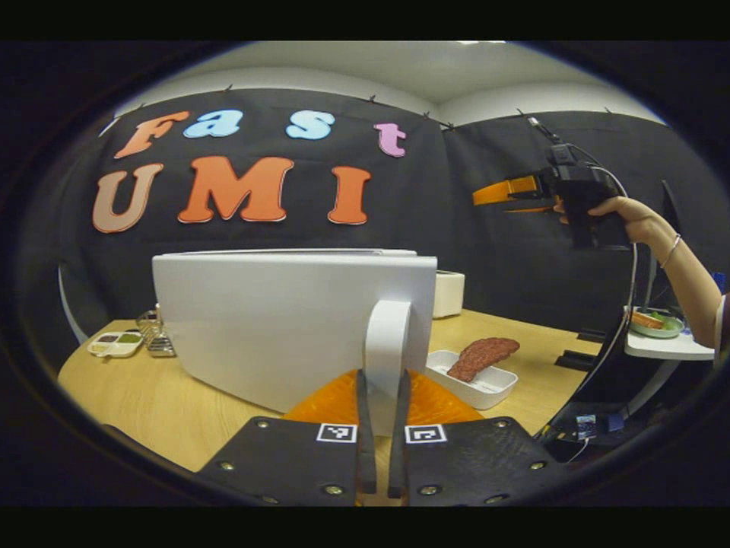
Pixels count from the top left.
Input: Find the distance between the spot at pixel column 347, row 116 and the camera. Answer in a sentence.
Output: As far as I can tell, the spot at pixel column 347, row 116 is 860 mm from the camera.
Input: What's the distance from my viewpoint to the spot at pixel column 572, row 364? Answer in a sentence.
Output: The spot at pixel column 572, row 364 is at a depth of 301 mm.
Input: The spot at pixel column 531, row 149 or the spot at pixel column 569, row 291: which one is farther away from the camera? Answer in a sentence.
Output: Between the spot at pixel column 531, row 149 and the spot at pixel column 569, row 291, the one lying at greater depth is the spot at pixel column 531, row 149.
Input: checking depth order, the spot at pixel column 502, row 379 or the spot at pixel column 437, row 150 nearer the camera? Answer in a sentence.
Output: Looking at the spot at pixel column 502, row 379 and the spot at pixel column 437, row 150, the camera sits closer to the spot at pixel column 502, row 379.
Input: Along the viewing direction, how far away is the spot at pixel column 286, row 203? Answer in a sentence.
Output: Looking through the camera, the spot at pixel column 286, row 203 is about 806 mm away.
